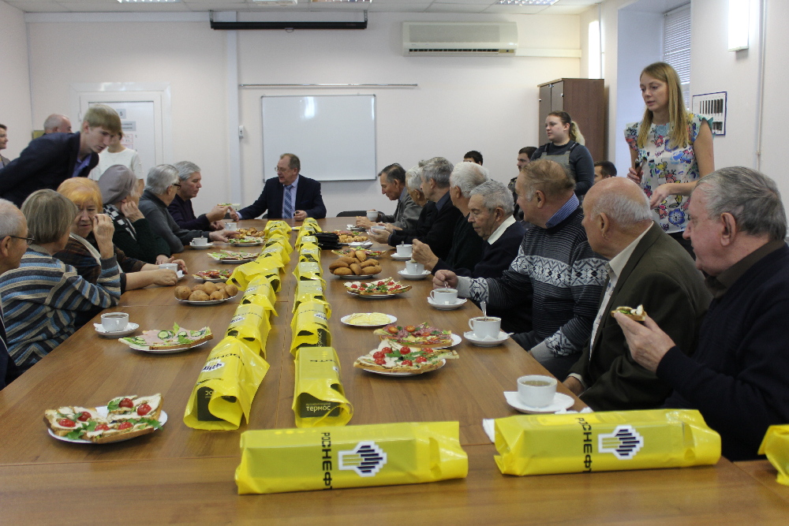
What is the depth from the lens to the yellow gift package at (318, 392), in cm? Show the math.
Edges: (322, 346), (322, 426)
True span across the line of sight ≈ 17.5 cm
Span in the image = 426 − 346 = 80 px
Focal length ≈ 700 px
Depth = focal length × true span ÷ span in the image = 700 × 17.5 ÷ 80 = 153.1 cm
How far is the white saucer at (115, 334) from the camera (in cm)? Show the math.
Edges: (93, 326), (139, 325)
True span across the line of sight ≈ 15.6 cm
Span in the image = √((139 − 93)² + (326 − 325)²) = 46 px
Depth = focal length × true span ÷ span in the image = 700 × 15.6 ÷ 46 = 237.4 cm
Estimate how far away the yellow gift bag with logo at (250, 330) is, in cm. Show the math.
Edges: (263, 306), (246, 344)
True span across the line of sight ≈ 12.0 cm
Span in the image = √((263 − 246)² + (344 − 306)²) = 42 px
Depth = focal length × true span ÷ span in the image = 700 × 12.0 ÷ 42 = 200.0 cm
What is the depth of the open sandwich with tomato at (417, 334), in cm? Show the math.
Edges: (374, 333), (451, 336)
True span across the line of sight ≈ 24.7 cm
Span in the image = √((451 − 374)² + (336 − 333)²) = 77 px
Depth = focal length × true span ÷ span in the image = 700 × 24.7 ÷ 77 = 224.5 cm
